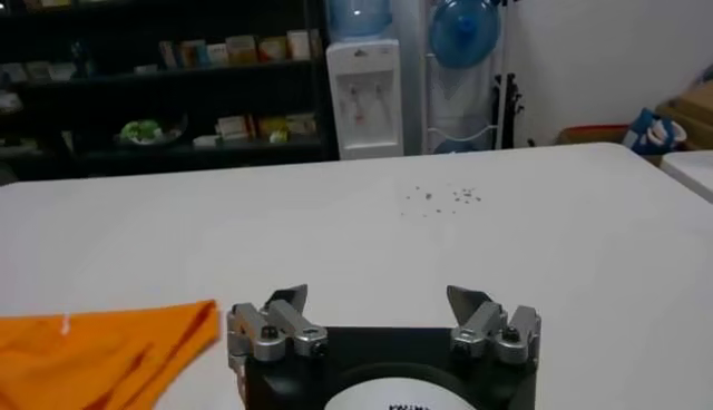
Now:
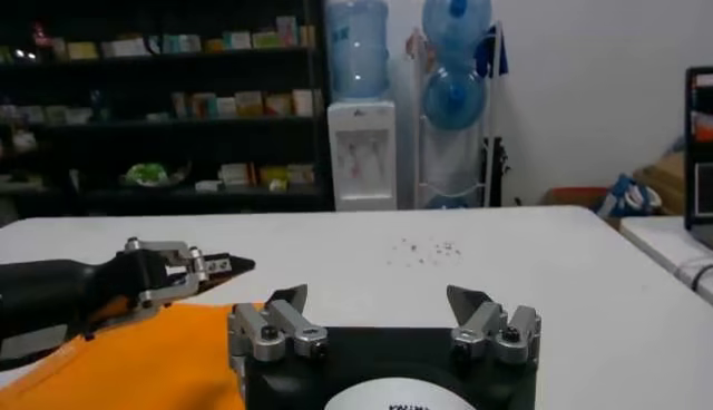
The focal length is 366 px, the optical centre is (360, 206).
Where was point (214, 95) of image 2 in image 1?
[204, 42]
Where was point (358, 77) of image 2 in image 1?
[357, 12]
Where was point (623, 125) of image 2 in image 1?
[649, 53]
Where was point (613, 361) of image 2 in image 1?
[667, 319]
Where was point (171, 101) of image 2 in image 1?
[159, 51]
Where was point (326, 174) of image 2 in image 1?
[329, 123]
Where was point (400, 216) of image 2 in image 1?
[409, 162]
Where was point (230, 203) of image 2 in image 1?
[231, 158]
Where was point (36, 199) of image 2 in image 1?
[34, 163]
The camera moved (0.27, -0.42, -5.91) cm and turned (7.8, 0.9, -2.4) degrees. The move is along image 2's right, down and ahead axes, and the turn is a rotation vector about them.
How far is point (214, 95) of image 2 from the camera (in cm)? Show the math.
In image 1: (204, 42)
Lens distortion: small
Corrected for the turn = (204, 42) rotated by (-7.8, -0.9, 2.4) degrees = (211, 92)
Parallax in x = 211 - 214 = -3 px, too small to triangulate
Depth by eye ≈ 195.2 cm
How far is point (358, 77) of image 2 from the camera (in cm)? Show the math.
In image 1: (357, 12)
Lens distortion: small
Corrected for the turn = (357, 12) rotated by (-7.8, -0.9, 2.4) degrees = (358, 72)
Parallax in y = 72 - 77 = -5 px, too small to triangulate
Depth by eye ≈ 164.1 cm
